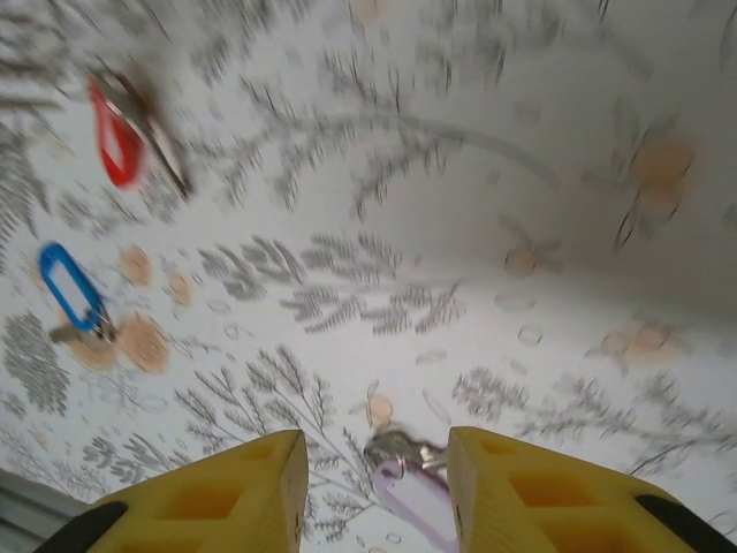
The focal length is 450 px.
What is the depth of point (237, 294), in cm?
18.0
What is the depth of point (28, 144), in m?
0.21
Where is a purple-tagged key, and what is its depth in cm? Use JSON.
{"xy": [416, 494], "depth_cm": 16.7}
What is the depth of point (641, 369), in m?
0.12
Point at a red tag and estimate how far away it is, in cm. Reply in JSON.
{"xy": [119, 143], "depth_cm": 17.7}
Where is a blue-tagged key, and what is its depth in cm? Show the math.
Location: (65, 277)
Endpoints: (45, 245), (96, 326)
Size in the image = √((96 − 45)² + (326 − 245)²) = 96 px
True size ≈ 4.9 cm
Distance from the camera = focal length × true size ÷ size in the image = 450 × 4.9 ÷ 96 = 23.0 cm
